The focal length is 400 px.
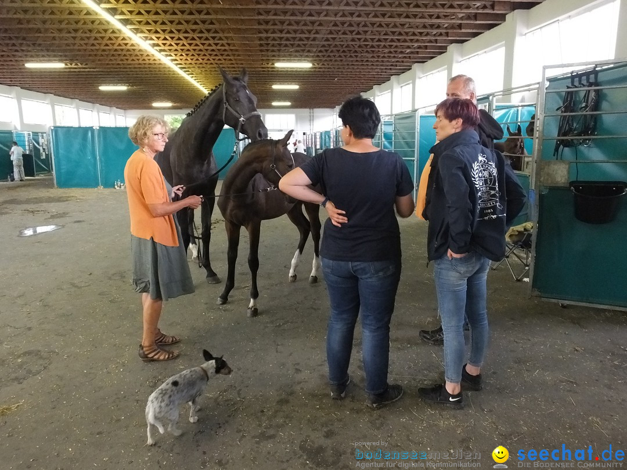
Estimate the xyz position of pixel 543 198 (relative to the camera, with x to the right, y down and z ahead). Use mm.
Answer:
(2116, -334, 3717)

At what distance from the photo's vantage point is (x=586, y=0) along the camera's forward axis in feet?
24.6

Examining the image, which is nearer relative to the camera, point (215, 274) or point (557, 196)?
point (557, 196)

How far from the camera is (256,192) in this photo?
146 inches

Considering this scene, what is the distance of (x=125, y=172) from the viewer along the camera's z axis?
2611 mm

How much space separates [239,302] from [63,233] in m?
4.91

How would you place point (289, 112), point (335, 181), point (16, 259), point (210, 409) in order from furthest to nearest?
point (289, 112) > point (16, 259) > point (210, 409) > point (335, 181)

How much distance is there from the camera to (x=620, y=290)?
3566mm

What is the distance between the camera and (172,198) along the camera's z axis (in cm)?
338

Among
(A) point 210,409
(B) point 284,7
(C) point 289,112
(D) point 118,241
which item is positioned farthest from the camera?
(C) point 289,112

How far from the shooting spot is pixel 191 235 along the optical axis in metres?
4.55

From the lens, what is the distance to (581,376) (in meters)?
2.63

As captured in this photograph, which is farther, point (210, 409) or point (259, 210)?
point (259, 210)

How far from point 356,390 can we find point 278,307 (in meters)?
1.52

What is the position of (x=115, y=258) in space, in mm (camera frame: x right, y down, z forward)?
(-2746, 327, 5602)

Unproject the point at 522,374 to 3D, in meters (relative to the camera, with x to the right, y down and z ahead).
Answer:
(1.39, 0.93, 2.68)

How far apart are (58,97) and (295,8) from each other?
21.8 m

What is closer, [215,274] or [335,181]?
[335,181]

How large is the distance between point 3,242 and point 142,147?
5.50 metres

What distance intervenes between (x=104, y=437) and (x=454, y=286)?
2024 millimetres

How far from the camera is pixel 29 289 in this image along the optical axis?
14.4 ft

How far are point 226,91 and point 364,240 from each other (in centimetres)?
265

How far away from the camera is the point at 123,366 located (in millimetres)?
2857
